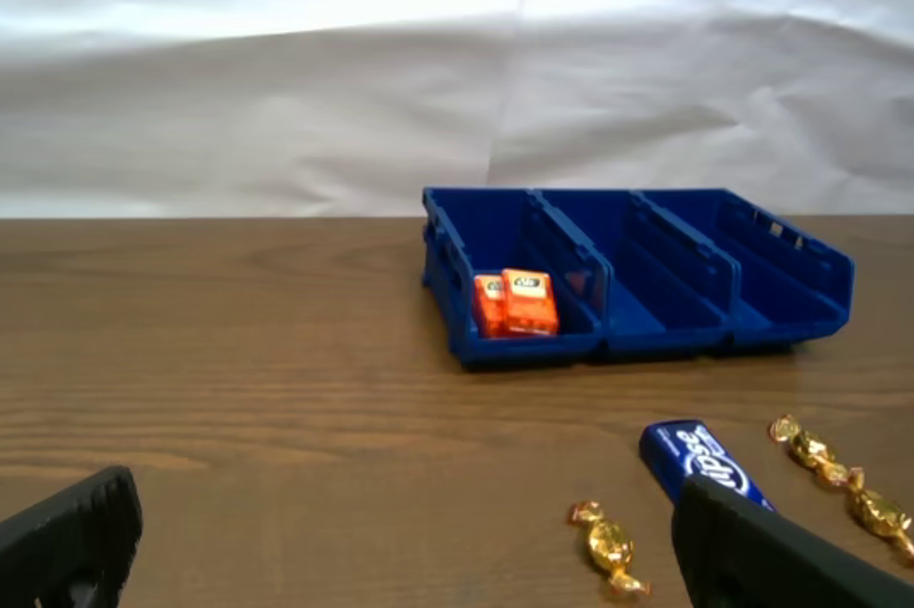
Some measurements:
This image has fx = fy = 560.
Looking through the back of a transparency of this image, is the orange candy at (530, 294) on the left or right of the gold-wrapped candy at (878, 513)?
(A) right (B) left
(A) right
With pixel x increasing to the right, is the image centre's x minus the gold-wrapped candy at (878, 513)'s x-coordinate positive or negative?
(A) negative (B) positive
(A) negative
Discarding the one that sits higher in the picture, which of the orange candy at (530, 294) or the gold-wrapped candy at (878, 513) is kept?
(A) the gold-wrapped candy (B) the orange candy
(A) the gold-wrapped candy
